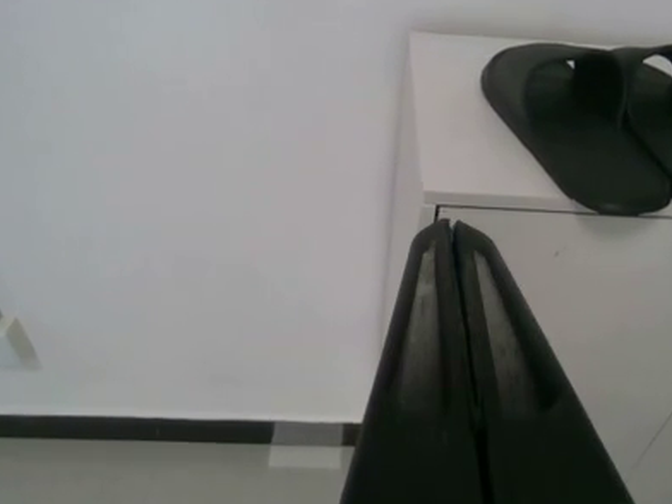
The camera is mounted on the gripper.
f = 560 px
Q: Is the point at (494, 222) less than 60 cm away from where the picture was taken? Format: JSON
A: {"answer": true}
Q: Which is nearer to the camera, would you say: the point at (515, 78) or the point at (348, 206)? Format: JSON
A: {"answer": "point at (515, 78)"}
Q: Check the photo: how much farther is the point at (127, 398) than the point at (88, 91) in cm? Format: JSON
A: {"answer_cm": 34.8}
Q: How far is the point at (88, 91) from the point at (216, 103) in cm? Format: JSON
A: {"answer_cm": 14.2}
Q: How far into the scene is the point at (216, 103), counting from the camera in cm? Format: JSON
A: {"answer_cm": 65.7}
